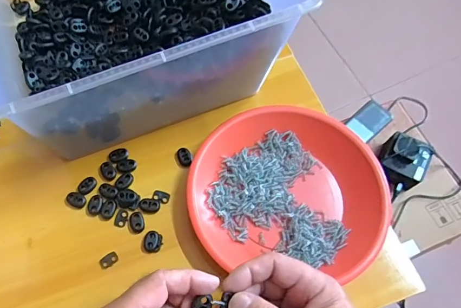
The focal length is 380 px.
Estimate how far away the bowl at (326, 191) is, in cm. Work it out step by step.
Opposite edges: (186, 195), (390, 195)
Real span ≈ 21.1 cm
Apparent span = 390 - 186 = 204 px
Depth = focal length · real span / apparent span = 380 · 21.1 / 204 = 39.3 cm
